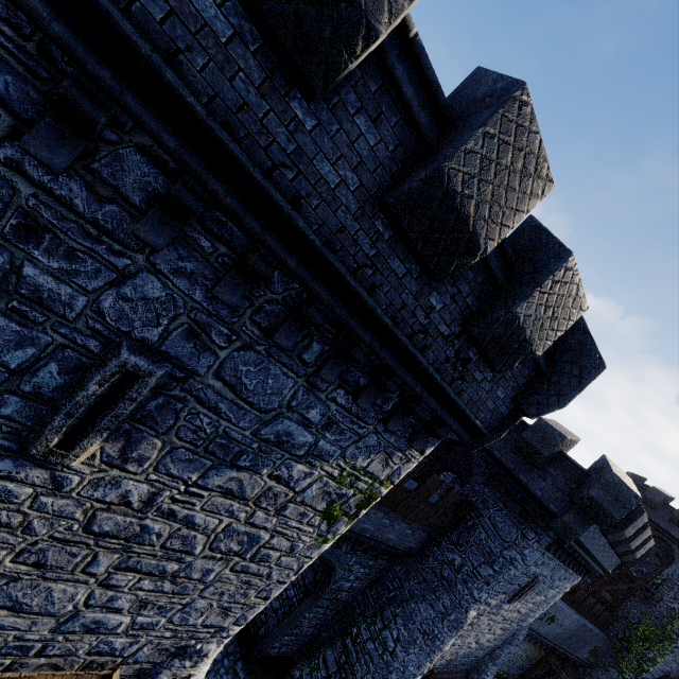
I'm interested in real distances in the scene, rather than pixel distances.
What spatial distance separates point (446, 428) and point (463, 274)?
328 centimetres

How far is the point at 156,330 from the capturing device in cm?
416

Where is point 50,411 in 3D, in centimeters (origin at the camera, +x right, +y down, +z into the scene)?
(-346, 86, 407)

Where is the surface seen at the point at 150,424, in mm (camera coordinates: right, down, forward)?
(-2630, 1186, 4715)

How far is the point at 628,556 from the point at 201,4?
81.8 ft

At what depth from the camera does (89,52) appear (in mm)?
2625

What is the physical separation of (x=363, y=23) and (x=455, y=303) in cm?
353

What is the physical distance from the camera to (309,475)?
6457mm

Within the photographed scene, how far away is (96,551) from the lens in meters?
5.36

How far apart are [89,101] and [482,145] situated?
11.9ft

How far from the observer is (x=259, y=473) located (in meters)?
5.93

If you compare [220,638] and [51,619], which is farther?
[220,638]

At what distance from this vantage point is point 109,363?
3.99 meters

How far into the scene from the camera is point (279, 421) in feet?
18.3

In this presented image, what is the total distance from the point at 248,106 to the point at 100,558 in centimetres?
683

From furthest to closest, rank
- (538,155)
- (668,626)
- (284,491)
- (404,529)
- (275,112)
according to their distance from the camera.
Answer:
1. (668,626)
2. (404,529)
3. (284,491)
4. (538,155)
5. (275,112)

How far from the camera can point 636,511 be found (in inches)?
541

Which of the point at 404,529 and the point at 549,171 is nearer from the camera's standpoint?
the point at 549,171

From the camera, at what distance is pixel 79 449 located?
4.30 metres

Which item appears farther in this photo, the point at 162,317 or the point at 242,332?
the point at 242,332

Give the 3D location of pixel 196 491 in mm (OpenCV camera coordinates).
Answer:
(-2348, 2505, 5586)

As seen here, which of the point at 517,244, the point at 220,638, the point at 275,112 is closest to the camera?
the point at 275,112

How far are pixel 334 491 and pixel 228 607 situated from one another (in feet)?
11.9
